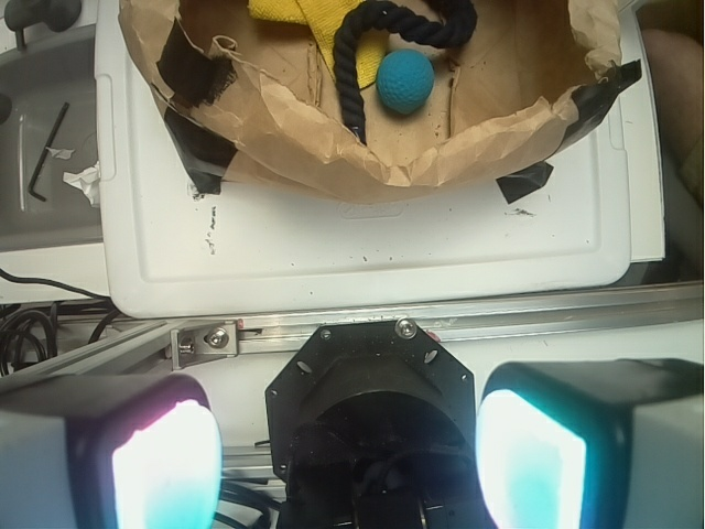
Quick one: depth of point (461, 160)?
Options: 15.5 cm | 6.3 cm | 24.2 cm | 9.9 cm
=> 15.5 cm
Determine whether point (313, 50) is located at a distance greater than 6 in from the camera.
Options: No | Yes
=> Yes
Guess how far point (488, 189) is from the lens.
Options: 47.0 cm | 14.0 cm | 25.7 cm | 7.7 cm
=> 25.7 cm
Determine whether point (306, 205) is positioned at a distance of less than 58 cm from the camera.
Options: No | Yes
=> Yes
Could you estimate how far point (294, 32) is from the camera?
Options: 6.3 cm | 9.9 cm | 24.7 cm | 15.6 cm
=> 24.7 cm
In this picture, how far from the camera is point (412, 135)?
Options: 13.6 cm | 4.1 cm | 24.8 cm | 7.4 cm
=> 24.8 cm
